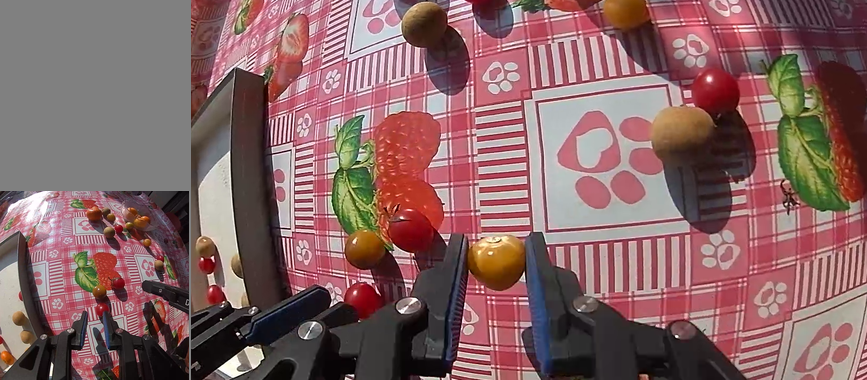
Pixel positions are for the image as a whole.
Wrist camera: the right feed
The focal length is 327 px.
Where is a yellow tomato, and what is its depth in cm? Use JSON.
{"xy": [497, 260], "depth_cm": 10.8}
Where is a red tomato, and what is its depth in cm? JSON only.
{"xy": [715, 90], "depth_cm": 10.9}
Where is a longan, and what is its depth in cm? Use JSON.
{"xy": [682, 136], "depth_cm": 11.1}
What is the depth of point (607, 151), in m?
0.14
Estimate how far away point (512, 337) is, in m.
0.14
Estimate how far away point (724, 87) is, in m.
0.11
